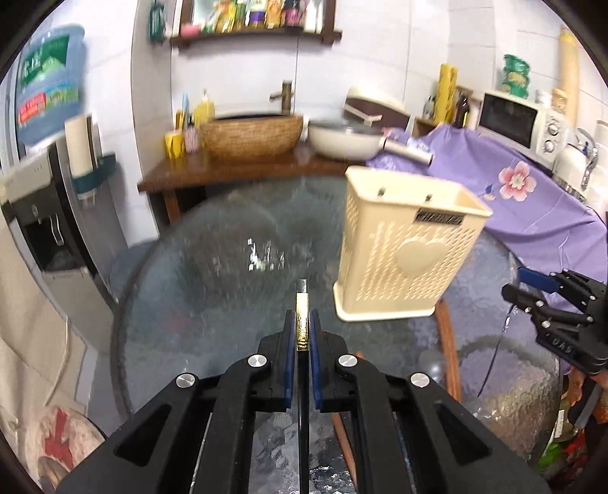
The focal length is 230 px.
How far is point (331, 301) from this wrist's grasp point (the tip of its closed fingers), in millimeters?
161

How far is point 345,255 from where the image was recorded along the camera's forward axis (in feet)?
0.793

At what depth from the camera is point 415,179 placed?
220mm

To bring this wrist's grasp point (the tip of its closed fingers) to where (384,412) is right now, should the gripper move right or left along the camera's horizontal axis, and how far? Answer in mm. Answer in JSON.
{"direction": "right", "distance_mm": 21}

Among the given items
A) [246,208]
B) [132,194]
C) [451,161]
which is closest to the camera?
[246,208]

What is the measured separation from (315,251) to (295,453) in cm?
28.1

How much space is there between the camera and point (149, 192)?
0.625 meters

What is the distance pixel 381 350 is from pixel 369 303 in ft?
0.180

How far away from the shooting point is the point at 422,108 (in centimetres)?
102.1

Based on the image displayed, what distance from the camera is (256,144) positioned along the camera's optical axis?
658 mm

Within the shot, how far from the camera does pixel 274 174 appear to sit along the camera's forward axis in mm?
682

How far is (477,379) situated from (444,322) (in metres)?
0.092

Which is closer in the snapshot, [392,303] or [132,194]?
[392,303]

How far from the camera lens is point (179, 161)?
0.757 metres

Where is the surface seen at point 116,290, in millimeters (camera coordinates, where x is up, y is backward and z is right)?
(-109, -570, -604)

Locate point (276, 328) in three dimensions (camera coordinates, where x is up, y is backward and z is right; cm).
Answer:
(-8.1, -25.3, -3.0)

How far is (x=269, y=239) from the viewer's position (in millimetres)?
386

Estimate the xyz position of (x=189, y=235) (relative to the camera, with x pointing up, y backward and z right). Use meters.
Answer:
(0.038, -0.386, -0.207)

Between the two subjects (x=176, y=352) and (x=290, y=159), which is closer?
(x=176, y=352)

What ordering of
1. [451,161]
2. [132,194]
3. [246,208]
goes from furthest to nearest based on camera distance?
[451,161] > [132,194] > [246,208]

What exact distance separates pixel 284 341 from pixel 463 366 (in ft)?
0.823

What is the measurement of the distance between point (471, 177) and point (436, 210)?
0.809 meters

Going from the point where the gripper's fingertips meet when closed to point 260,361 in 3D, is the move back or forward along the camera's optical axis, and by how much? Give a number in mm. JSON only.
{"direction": "back", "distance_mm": 58}

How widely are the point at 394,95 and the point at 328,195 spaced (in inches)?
37.19

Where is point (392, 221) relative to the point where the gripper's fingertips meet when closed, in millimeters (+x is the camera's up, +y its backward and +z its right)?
(63, -45, 71)

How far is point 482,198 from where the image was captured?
631mm

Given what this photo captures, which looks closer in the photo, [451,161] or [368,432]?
[368,432]
